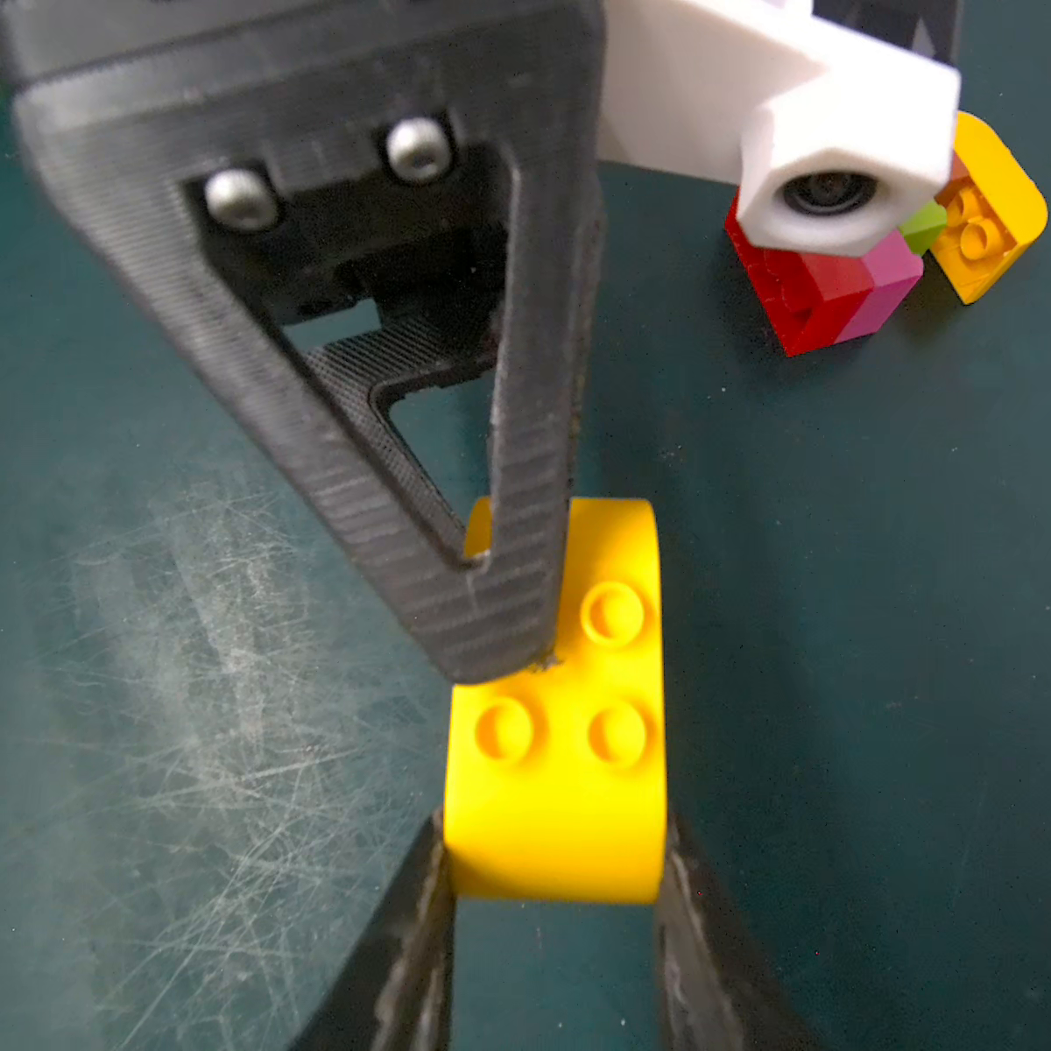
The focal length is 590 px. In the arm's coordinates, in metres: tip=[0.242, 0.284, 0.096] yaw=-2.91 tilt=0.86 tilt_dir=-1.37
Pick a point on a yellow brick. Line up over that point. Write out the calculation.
Yellow brick: pixel (560, 775)
Spot straight below the gripper: (537, 854)
Offset right in the image ≈ 0.003 m
Offset up in the image ≈ 0.011 m
Image right, in the arm's axes = (cos(yaw), sin(yaw)) = (cos(-2.91), sin(-2.91)) = (-0.973, -0.230)
Image up, in the arm's axes = (-sin(yaw), cos(yaw)) = (0.230, -0.973)
Move = offset right * image right + offset up * image up = 0.003 * (-0.973, -0.230) + 0.011 * (0.230, -0.973) = (0.000, -0.011) m
Goal = tip + move = (0.242, 0.284) + (0.000, -0.011) = (0.242, 0.273) m
Distance to move = sqrt(0.000^2 + (-0.011)^2) = 0.011 m
Lined up to begin with (within 0.02 m)? 0.011 < 0.02, so yes
